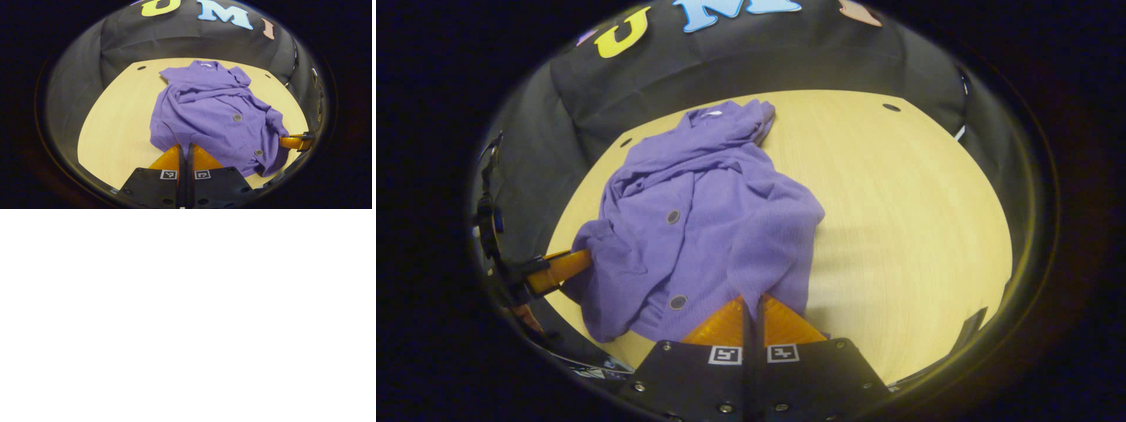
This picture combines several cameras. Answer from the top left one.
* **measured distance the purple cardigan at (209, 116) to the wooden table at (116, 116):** 31 cm
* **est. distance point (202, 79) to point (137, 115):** 27 cm
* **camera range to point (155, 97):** 32 cm
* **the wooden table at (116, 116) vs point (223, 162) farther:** the wooden table at (116, 116)
